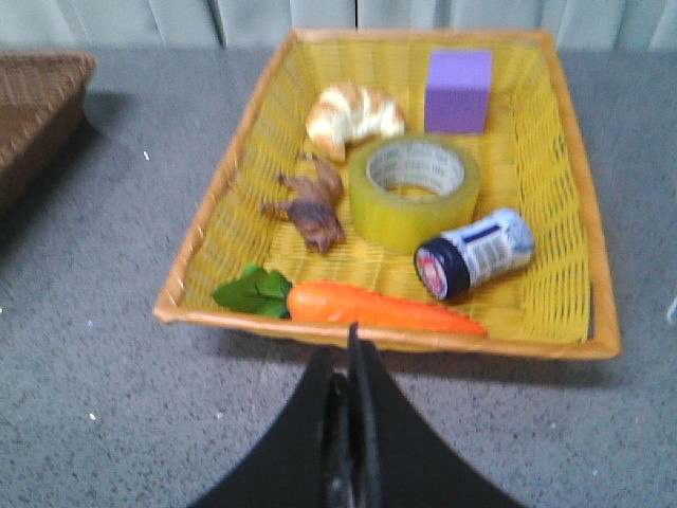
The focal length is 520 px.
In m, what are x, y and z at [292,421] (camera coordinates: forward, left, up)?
(0.082, 0.007, -0.028)

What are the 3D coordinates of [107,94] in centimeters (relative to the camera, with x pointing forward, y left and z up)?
(66.4, 28.8, 18.6)

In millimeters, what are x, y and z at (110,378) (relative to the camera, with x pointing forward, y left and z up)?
(383, 164, -100)

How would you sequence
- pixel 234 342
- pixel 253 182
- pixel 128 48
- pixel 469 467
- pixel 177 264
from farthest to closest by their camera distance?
pixel 128 48, pixel 253 182, pixel 234 342, pixel 177 264, pixel 469 467

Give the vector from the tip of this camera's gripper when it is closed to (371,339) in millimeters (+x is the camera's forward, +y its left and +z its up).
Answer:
(200, -19, -27)

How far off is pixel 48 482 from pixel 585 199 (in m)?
0.413

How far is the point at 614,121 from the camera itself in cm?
56.2

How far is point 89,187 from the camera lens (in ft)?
1.758

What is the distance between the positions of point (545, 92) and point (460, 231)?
0.203 metres

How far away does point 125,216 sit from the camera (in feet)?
1.649

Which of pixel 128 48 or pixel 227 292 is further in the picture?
pixel 128 48

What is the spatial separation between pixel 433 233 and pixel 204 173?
0.258 metres

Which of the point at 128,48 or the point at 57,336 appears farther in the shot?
the point at 128,48

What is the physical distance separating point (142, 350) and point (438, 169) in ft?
0.949

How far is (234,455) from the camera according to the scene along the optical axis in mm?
339

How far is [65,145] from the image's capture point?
23.10 inches

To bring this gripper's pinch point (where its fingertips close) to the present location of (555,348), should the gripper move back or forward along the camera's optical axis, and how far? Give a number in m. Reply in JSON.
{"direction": "forward", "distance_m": 0.194}

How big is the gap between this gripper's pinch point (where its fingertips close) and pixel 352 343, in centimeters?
0.9

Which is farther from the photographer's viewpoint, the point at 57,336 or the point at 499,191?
the point at 499,191

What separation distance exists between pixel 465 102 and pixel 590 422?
0.302 m

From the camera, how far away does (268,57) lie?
0.711 metres

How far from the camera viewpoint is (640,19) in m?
0.647

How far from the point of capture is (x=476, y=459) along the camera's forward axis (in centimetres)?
32.7

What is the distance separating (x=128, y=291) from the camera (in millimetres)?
438

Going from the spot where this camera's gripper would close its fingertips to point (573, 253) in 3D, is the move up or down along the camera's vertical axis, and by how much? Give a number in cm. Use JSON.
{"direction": "up", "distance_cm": 2.4}

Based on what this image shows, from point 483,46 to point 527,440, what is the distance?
396 millimetres

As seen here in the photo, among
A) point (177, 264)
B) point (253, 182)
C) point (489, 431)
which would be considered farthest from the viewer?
point (253, 182)
